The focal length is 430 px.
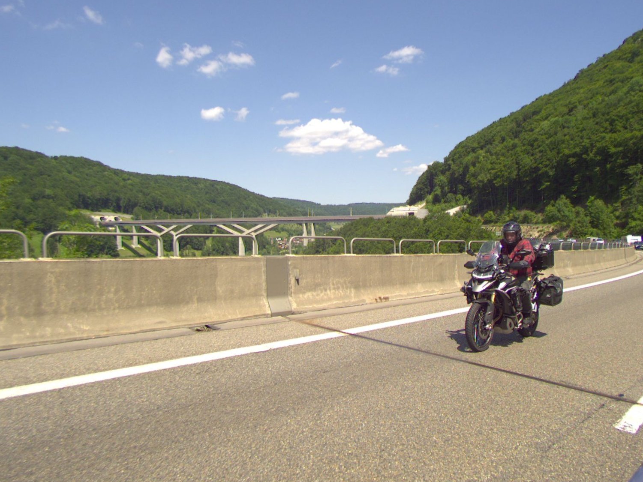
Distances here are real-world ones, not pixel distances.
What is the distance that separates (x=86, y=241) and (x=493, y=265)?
2438 cm

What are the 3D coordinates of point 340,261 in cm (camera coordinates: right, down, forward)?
(44, 45, 991)

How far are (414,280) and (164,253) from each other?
22.3 ft

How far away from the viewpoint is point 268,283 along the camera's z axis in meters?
8.60

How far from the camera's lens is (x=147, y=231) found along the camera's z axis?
283 inches

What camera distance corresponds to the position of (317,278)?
943 cm

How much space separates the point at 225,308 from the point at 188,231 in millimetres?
1516

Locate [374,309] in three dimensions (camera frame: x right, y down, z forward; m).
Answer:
(1.15, 1.43, 9.16)

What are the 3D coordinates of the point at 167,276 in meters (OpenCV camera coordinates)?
(-2.64, 0.59, 7.31)

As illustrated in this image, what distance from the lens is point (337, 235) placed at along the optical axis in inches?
395

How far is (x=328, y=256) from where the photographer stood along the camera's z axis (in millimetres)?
9695

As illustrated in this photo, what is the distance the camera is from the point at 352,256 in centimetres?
1016

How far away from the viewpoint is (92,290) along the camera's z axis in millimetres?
6561

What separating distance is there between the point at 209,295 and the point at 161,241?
1.28 m

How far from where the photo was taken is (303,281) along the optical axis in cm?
916

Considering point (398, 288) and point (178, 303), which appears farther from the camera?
point (398, 288)

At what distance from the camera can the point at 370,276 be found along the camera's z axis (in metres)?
10.5

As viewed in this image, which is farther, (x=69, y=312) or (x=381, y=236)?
(x=381, y=236)

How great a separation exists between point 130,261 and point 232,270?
1.86m

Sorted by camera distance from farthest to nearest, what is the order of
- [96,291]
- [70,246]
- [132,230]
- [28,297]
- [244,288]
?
[70,246], [244,288], [132,230], [96,291], [28,297]

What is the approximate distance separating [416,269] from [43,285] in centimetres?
874

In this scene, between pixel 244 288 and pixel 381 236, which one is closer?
pixel 244 288

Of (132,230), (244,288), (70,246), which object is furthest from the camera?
(70,246)
